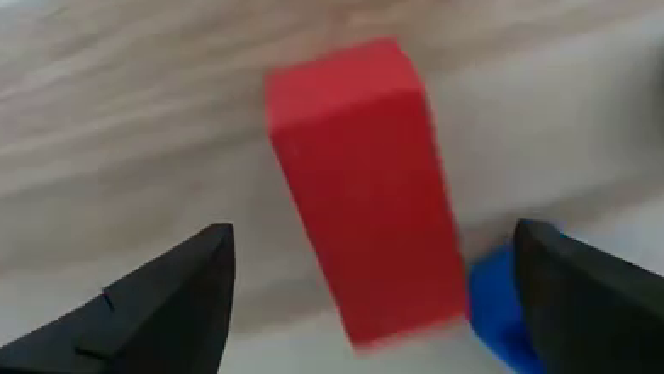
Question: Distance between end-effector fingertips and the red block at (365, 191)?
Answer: Around 1.4 cm

